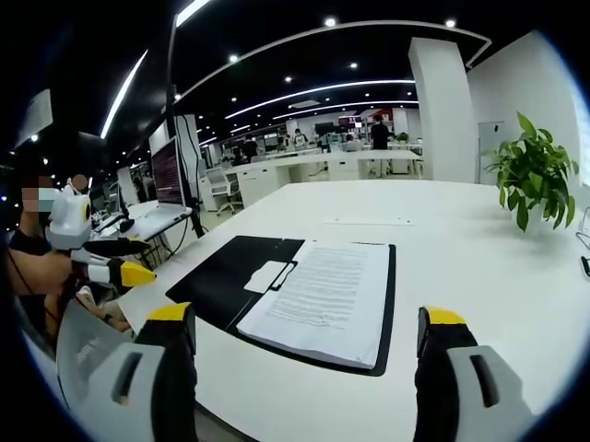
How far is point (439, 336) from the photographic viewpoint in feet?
0.209

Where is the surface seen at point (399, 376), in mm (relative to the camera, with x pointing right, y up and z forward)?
(119, -186, 162)

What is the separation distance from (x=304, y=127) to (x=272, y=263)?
247.93 inches

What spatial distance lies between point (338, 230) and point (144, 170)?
5936mm

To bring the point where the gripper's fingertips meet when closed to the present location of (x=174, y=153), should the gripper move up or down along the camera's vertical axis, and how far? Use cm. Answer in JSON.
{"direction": "up", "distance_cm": 28.7}

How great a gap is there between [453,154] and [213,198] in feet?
13.040

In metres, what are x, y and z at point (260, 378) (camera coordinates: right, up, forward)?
(-0.056, -0.202, 0.193)

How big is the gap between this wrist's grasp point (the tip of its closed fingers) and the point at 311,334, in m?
0.150

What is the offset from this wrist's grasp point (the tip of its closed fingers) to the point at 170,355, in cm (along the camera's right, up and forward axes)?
(-6.0, 0.7, -7.2)

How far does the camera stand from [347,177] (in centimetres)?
236.6

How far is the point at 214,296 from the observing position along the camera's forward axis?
35.8cm

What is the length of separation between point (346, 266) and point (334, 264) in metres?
0.026

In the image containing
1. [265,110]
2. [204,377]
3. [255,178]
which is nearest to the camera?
[204,377]

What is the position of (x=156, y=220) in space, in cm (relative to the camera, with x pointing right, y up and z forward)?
(-50.9, 1.7, 53.5)

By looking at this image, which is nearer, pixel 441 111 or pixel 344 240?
pixel 344 240

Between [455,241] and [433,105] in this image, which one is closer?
[455,241]

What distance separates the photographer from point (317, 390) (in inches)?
6.71

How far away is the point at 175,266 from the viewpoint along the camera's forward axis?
1.626 ft

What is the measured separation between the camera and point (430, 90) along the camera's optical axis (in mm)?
1670

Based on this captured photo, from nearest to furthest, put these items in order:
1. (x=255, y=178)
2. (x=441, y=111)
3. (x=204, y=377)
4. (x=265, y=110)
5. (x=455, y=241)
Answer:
(x=204, y=377)
(x=455, y=241)
(x=441, y=111)
(x=255, y=178)
(x=265, y=110)

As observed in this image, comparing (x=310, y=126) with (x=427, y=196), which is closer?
(x=427, y=196)

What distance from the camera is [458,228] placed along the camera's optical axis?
1.412 ft

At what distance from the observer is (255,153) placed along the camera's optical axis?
4752 mm

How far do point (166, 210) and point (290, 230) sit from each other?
48.8 centimetres

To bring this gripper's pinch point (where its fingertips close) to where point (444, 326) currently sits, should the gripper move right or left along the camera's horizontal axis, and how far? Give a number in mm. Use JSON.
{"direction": "right", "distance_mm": 68}

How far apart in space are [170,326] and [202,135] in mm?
6516

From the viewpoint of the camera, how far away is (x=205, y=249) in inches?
22.67
